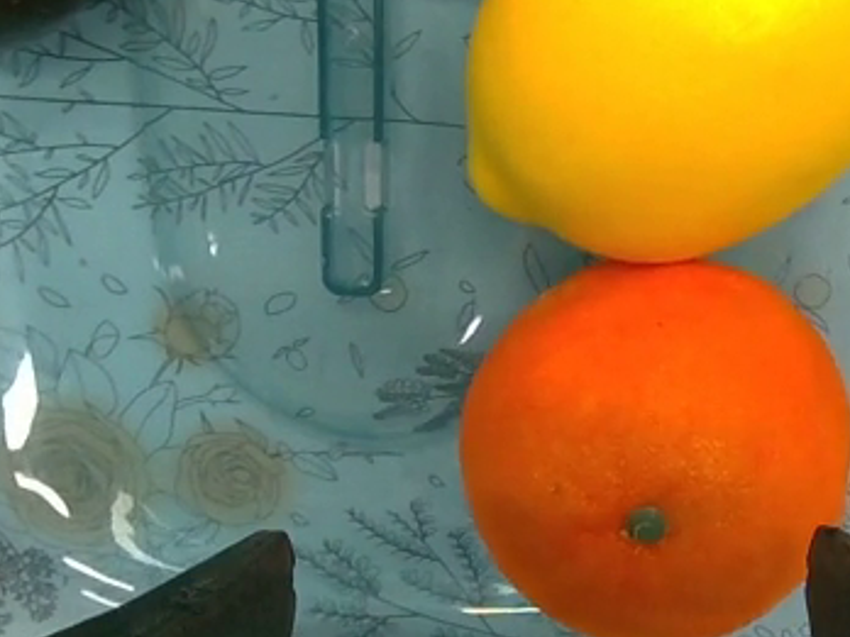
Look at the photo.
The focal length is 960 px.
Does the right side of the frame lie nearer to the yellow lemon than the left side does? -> yes
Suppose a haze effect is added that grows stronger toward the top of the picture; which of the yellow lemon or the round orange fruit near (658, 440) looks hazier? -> the yellow lemon
